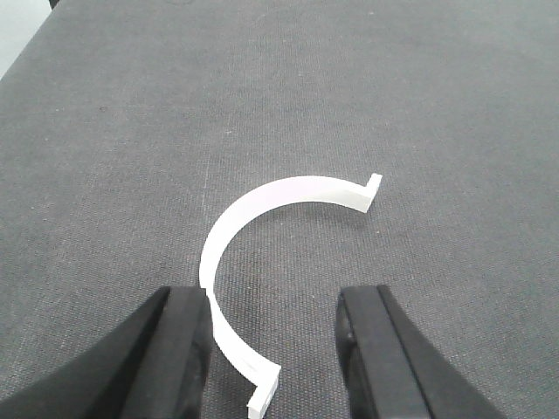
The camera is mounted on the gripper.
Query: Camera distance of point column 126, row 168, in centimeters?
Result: Maybe 38 centimeters.
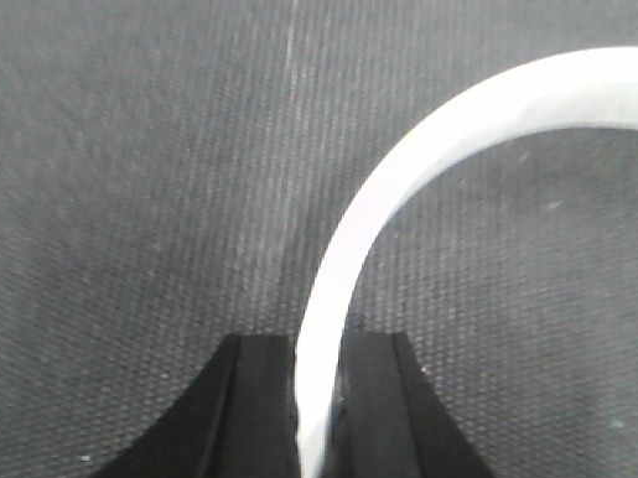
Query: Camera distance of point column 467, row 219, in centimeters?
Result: Maybe 15 centimeters.
